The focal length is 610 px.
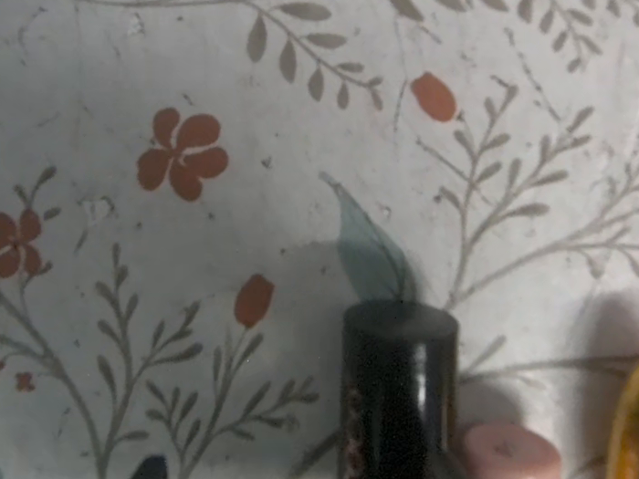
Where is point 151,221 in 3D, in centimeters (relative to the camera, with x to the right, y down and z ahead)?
(-3.1, -0.4, 11.4)

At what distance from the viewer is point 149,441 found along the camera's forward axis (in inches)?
4.81

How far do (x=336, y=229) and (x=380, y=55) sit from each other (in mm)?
31

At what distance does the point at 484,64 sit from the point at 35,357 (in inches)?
3.87

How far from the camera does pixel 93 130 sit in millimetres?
110

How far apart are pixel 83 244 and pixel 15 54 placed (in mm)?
35

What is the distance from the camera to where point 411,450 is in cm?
10.5

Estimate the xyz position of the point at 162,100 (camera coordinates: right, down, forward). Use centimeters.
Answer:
(-2.9, -2.4, 11.0)

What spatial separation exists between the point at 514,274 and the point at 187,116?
0.066 m

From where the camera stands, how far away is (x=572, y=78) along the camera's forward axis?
4.37 inches

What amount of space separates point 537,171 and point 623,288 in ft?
0.086

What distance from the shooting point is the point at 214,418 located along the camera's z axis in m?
0.122

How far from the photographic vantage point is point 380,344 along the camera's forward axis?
0.103 metres

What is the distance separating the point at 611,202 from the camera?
116 millimetres

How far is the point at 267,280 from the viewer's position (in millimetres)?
117

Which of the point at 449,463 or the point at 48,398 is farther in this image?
the point at 48,398

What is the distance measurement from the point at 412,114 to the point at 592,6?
0.122 feet

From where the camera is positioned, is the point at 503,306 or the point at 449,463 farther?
the point at 503,306

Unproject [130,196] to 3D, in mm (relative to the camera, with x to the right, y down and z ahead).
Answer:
(-35, -8, 113)

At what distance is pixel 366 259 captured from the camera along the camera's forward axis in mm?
117
